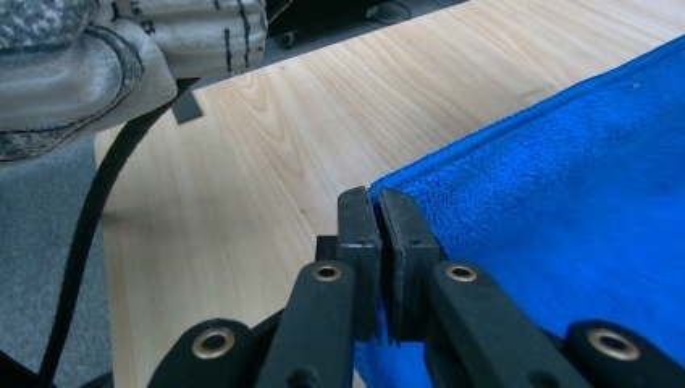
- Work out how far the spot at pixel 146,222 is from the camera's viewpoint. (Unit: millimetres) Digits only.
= 220
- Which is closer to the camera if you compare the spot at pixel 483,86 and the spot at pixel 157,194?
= spot at pixel 157,194
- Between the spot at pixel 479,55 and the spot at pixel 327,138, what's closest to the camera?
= spot at pixel 327,138
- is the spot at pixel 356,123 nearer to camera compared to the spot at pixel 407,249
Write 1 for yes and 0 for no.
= 0
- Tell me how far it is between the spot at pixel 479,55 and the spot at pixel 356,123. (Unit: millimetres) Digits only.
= 137
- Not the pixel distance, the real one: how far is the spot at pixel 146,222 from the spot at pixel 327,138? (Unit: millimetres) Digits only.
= 132
